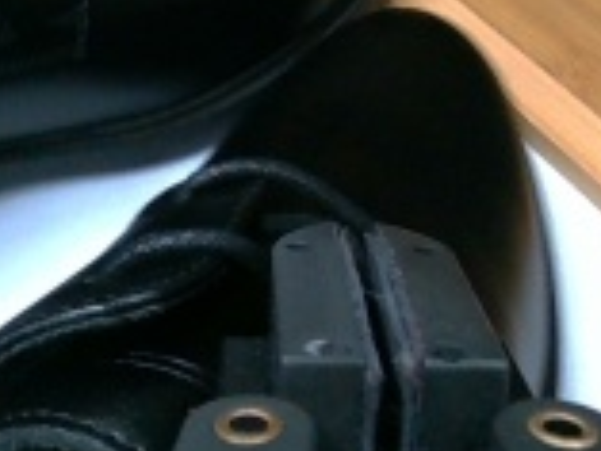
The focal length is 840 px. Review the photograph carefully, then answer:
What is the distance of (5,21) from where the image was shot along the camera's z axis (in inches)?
7.97

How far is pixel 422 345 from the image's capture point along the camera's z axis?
8.0cm

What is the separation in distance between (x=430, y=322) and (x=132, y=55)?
16.6 centimetres

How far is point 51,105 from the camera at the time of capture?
22.2 cm

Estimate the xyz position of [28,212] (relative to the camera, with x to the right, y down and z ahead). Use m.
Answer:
(-0.084, -0.004, 0.255)

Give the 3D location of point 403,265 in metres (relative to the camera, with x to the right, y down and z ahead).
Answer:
(0.012, 0.005, 0.097)

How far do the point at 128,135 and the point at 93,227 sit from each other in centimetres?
3.1

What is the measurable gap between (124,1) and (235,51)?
0.04m

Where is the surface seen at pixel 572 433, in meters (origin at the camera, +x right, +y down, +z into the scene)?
(0.023, 0.018, 0.071)

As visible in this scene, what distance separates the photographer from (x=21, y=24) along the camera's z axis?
206 mm

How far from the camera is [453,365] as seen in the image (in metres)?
0.08

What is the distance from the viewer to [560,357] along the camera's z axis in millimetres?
226

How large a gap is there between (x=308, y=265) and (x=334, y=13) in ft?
0.62

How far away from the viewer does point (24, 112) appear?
0.22 m

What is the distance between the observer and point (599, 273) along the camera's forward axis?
0.24 m

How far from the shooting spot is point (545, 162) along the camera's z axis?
26.9cm
